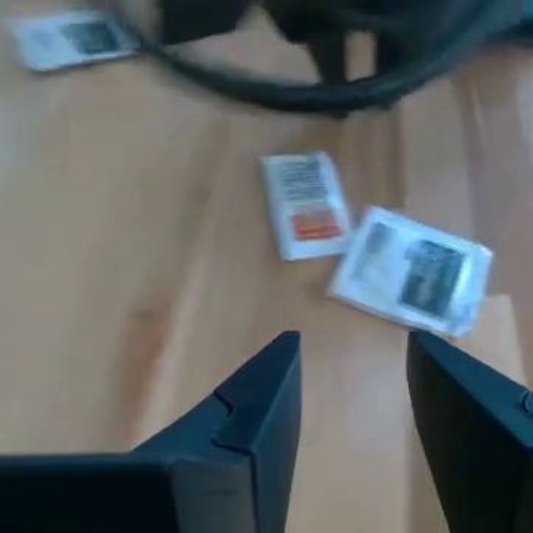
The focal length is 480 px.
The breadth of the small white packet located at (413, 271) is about 6 centimeters.
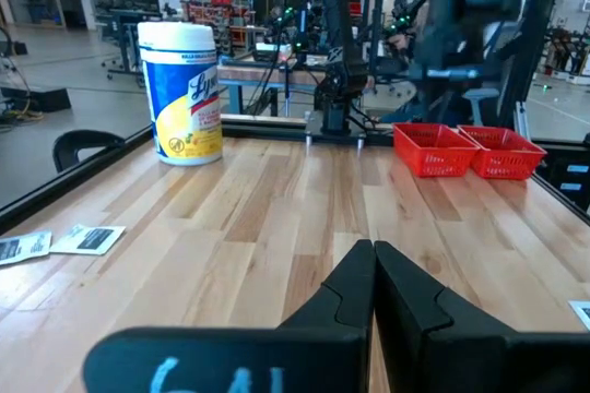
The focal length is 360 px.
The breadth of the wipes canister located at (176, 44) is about 10 centimeters.
